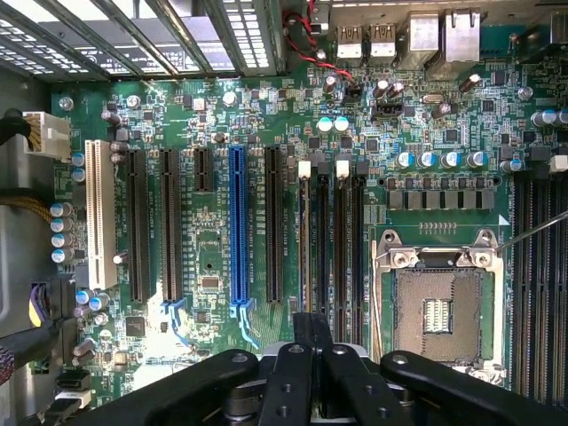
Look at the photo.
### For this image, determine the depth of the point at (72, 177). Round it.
Approx. 8 inches

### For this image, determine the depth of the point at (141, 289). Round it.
Approx. 8 inches

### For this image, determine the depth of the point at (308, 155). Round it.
Approx. 8 inches

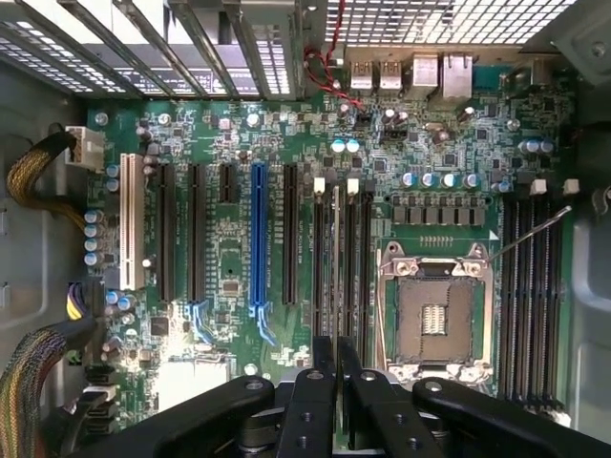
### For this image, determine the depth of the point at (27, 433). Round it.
Approx. 7 inches

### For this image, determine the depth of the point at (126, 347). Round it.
Approx. 10 inches

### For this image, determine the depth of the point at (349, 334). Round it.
Approx. 10 inches

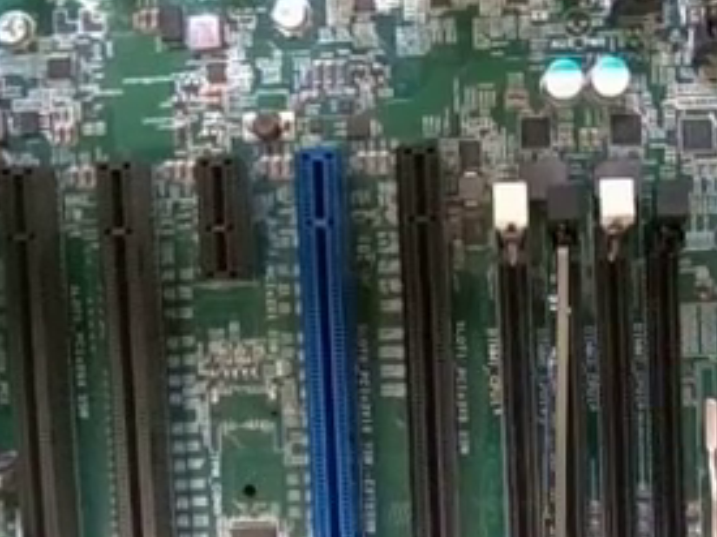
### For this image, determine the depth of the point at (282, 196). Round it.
Approx. 9 inches

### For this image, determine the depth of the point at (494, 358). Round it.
Approx. 8 inches

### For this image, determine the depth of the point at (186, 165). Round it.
Approx. 9 inches

